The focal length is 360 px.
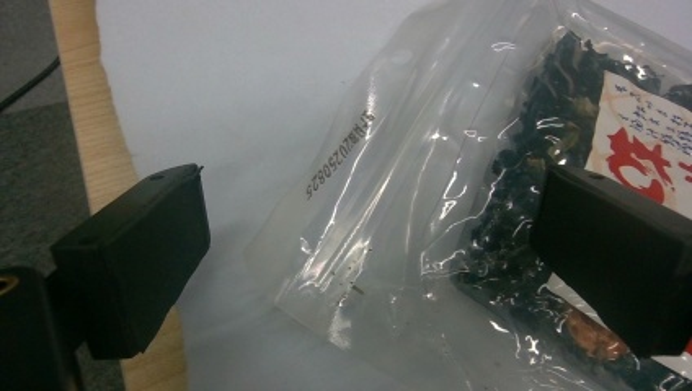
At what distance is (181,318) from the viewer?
0.307ft

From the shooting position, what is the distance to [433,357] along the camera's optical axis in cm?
9.5

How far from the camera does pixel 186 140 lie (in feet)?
0.36

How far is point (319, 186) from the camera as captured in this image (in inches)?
4.24

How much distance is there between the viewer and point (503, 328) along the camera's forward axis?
0.10 meters

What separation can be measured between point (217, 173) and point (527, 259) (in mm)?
90

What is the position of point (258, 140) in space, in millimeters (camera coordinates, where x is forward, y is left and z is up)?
(113, 28, 18)

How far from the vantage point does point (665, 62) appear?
0.16m

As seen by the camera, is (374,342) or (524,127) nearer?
(374,342)

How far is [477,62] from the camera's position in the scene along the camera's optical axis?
0.13m

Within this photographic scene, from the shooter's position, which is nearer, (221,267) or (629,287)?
(629,287)

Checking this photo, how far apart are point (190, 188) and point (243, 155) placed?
3.3 cm

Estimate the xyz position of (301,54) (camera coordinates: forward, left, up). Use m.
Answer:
(0.130, 0.016, 0.052)

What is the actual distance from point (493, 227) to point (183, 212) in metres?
0.08

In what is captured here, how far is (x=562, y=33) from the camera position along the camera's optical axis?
15.0cm

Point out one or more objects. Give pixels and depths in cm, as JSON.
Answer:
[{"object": "bag", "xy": [457, 204], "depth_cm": 10.5}]

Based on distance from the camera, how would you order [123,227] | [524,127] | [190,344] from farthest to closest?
[524,127] > [190,344] > [123,227]
